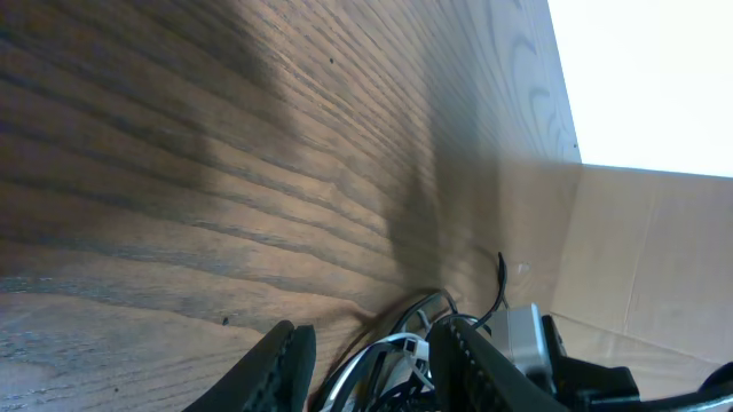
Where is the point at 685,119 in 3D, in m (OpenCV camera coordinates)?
(0.574, -0.159, 0.670)

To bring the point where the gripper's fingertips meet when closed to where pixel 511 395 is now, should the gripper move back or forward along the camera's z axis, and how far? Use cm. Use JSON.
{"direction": "back", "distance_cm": 3.7}

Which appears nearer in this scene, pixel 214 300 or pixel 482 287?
pixel 214 300

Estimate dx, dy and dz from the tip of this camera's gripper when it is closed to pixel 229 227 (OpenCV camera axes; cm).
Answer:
(-4.8, -2.7, 3.3)

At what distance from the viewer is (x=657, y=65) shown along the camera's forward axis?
556 millimetres

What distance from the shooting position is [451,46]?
0.814ft

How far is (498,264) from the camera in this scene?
17.95 inches

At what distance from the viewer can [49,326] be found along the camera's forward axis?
9.1cm

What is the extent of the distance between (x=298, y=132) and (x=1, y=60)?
0.281ft

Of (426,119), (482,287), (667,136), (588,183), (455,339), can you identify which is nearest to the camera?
(455,339)

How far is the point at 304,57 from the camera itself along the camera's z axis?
144mm

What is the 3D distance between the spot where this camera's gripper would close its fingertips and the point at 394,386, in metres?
0.18

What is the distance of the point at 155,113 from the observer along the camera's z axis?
103 mm

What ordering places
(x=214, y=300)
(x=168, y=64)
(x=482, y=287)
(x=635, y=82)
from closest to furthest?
1. (x=168, y=64)
2. (x=214, y=300)
3. (x=482, y=287)
4. (x=635, y=82)

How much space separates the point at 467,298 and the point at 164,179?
0.32 metres

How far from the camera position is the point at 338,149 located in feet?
0.56

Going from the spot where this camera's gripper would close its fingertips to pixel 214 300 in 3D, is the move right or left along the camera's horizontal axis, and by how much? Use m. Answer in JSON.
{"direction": "left", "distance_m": 0.053}

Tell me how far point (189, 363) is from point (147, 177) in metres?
0.06

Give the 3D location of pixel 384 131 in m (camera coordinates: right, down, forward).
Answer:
(0.008, -0.040, 0.198)

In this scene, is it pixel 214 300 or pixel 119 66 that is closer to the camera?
pixel 119 66

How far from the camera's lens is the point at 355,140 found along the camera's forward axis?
180 millimetres

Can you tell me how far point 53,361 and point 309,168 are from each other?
0.10 metres

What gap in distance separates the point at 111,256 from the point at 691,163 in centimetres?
107.4

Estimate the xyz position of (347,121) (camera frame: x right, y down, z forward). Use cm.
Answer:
(-1.0, -3.9, 17.3)

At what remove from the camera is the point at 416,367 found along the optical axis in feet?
0.80

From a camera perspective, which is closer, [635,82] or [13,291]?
[13,291]

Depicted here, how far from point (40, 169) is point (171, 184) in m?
0.03
